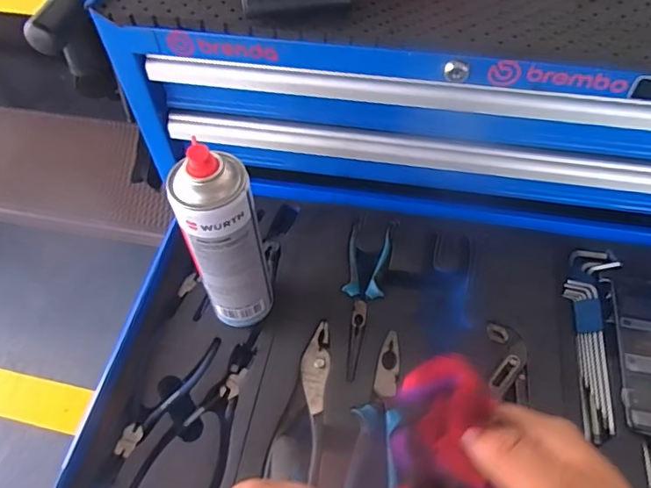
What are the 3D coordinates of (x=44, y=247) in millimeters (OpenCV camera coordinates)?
(-752, 8, 1376)

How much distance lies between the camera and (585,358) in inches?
20.45

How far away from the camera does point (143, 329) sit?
0.553m

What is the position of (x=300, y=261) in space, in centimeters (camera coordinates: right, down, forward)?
(-2.9, 2.0, 58.4)

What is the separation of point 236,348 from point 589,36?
0.433 m

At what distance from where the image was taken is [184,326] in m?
0.552

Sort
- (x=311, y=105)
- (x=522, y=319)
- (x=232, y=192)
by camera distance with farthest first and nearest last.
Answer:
(x=311, y=105), (x=522, y=319), (x=232, y=192)

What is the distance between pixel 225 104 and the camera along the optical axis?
0.584m

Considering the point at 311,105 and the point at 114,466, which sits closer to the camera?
the point at 114,466

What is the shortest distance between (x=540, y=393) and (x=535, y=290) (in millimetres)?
112

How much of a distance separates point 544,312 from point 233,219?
0.345 meters

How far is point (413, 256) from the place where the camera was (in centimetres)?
59.3

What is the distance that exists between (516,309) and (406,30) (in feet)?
1.004

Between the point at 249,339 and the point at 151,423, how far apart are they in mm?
123

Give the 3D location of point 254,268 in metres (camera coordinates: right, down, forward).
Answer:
(-0.066, 0.022, 0.477)

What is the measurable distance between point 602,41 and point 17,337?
4.916 feet

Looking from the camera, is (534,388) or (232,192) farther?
(534,388)

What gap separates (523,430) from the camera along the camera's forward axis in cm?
25.6

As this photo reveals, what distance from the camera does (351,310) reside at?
55.2cm

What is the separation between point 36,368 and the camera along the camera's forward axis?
1375 mm

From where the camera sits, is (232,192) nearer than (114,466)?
Yes

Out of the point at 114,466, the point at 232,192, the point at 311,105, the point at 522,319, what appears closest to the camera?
the point at 232,192

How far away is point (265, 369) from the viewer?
522 millimetres
